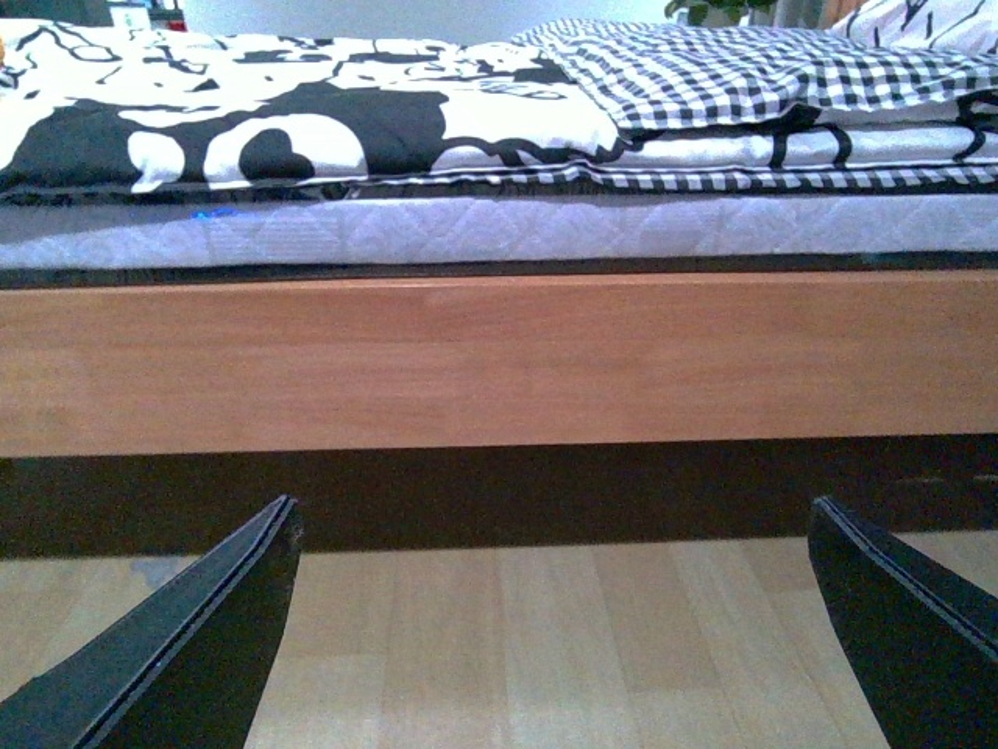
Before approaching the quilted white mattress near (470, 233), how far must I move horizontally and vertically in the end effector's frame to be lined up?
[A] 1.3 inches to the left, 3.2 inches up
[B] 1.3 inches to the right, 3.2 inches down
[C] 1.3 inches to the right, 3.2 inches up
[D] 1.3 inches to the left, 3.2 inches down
D
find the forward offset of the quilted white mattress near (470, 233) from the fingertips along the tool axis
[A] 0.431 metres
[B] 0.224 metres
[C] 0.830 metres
A
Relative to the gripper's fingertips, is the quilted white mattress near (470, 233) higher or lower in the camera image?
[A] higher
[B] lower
A
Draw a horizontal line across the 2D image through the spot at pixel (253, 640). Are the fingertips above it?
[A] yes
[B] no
A
